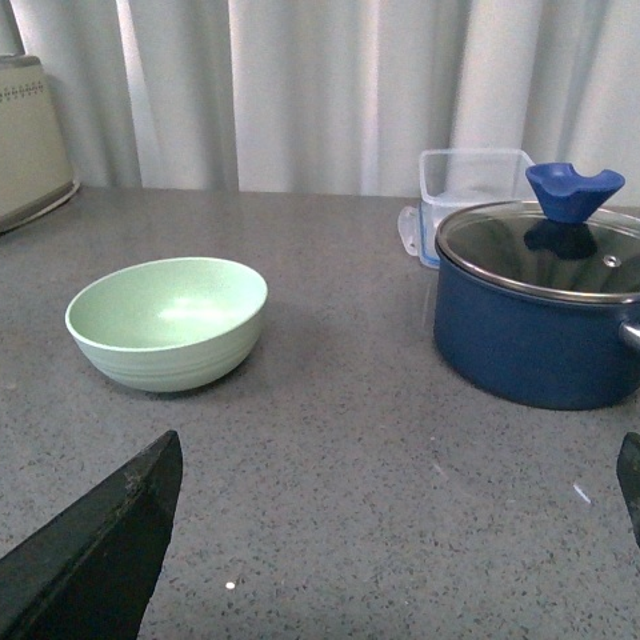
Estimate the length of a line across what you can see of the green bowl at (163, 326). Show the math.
True size ≈ 12.4 cm
Edges: (67, 324), (260, 324)
Size in the image = 260 - 67 = 193 px
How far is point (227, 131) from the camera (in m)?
0.775
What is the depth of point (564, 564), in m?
0.253
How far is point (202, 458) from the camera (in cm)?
31.4
